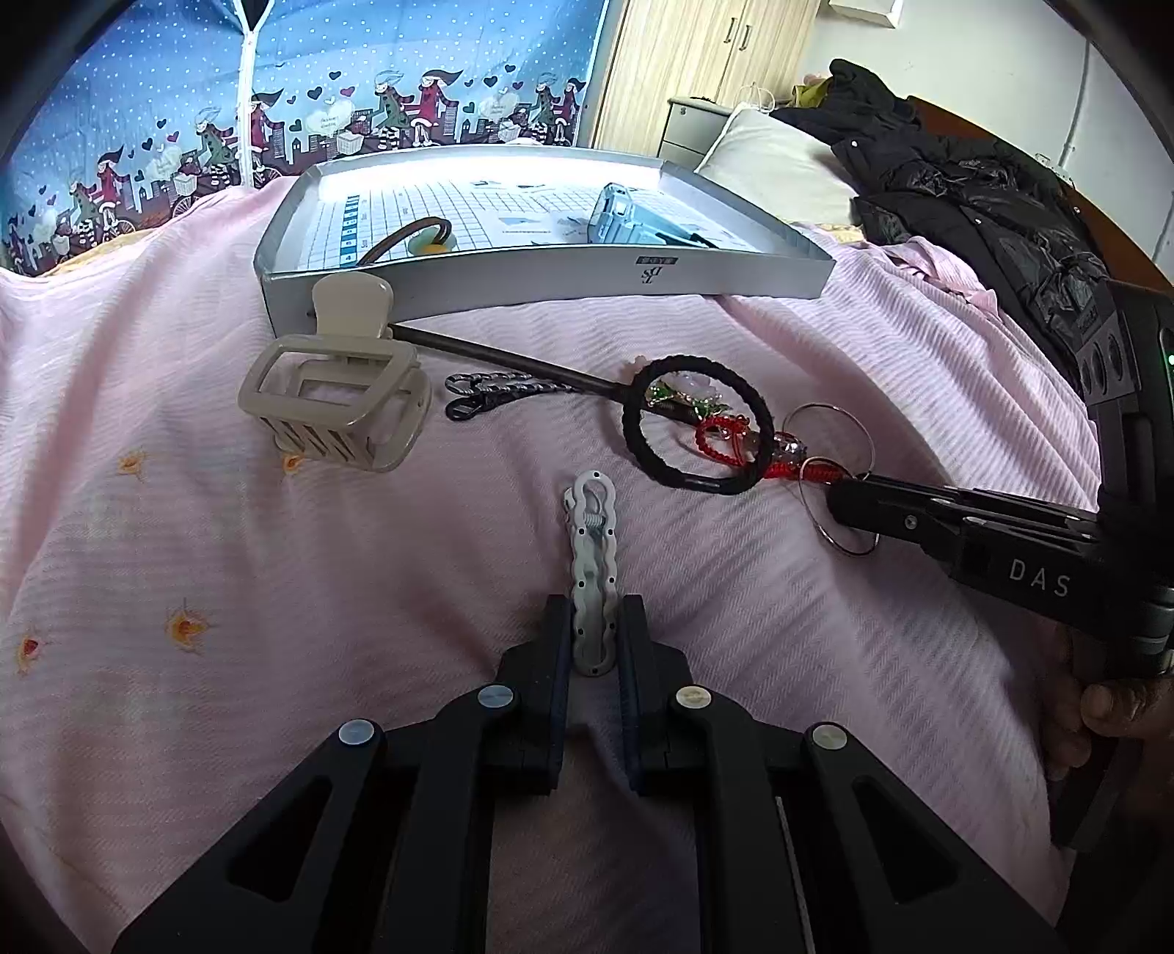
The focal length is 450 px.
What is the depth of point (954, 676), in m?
0.101
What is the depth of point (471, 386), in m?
0.153
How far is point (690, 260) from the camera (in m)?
0.209
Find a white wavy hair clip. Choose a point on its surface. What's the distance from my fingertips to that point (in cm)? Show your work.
Where the fingertips would meet: pixel (589, 612), depth ≈ 13.1 cm
White wavy hair clip: pixel (591, 543), depth ≈ 12.1 cm
Ahead = object depth - fingertip depth = 12.1 - 13.1 = -1.0 cm
Right of the fingertips ≈ 0.0 cm
Down from the fingertips ≈ -2.2 cm
Straight-line distance = sqrt(ahead^2 + right^2 + down^2) = sqrt((-1.0)^2 + 0.0^2 + (-2.2)^2) = 2.4 cm
